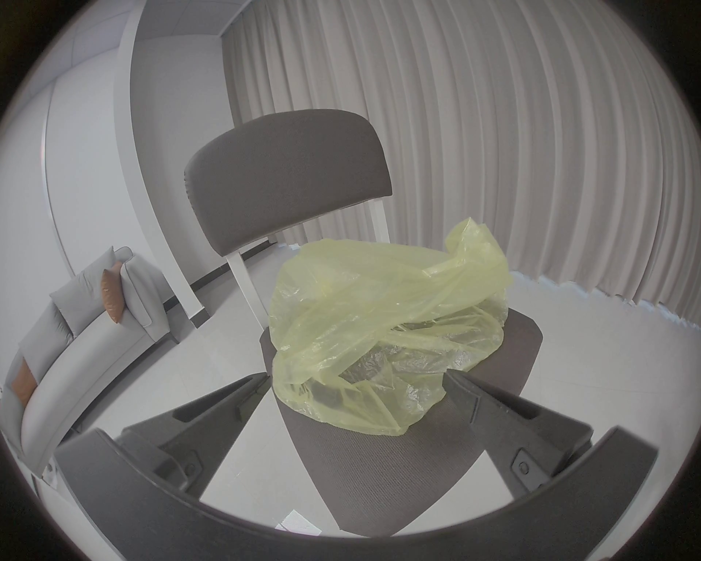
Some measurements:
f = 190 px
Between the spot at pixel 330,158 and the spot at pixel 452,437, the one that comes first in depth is the spot at pixel 452,437.
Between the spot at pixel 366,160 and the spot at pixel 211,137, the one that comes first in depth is the spot at pixel 366,160.
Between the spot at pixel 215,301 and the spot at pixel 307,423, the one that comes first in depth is the spot at pixel 307,423.
